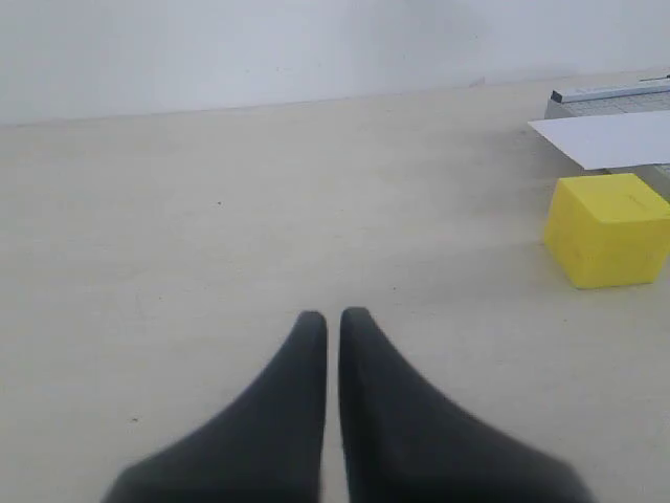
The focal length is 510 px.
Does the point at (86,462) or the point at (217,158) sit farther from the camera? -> point at (217,158)
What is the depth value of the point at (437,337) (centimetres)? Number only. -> 33.7
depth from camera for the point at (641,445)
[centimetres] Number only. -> 27.6
